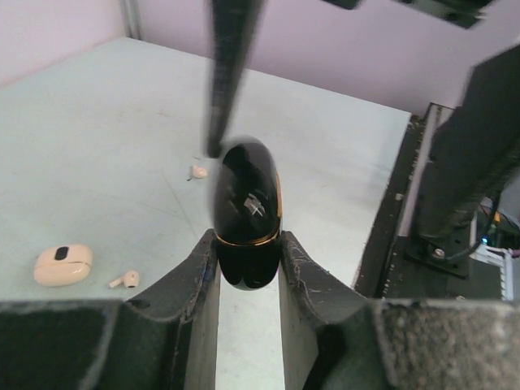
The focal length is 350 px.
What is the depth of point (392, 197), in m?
0.50
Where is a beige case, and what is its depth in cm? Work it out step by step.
Pixel: (63, 263)
Endpoints: (60, 247), (66, 284)
Size in pixels = sqrt((66 - 60)**2 + (284 - 247)**2) = 37 px
True size ~ 3.9 cm
Distance from the camera = focal length * true size / size in pixels = 350 * 3.9 / 37 = 36.9 cm
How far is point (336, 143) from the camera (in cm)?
57.3
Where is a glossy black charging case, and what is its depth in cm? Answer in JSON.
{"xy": [247, 214], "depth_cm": 11.1}
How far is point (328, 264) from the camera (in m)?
0.40
